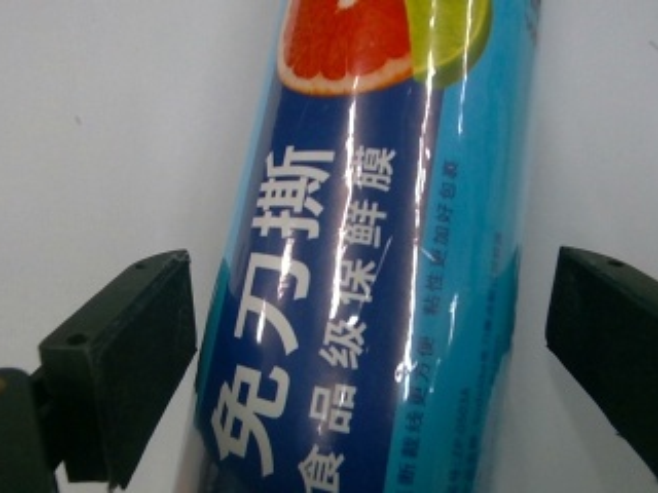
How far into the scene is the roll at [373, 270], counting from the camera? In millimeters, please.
70 mm
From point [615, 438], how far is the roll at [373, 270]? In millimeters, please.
88 mm
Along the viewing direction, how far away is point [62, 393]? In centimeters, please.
6.0 cm
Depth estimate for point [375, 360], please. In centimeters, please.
6.7 cm
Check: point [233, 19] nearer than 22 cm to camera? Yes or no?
yes
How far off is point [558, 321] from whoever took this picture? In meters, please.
0.092 m
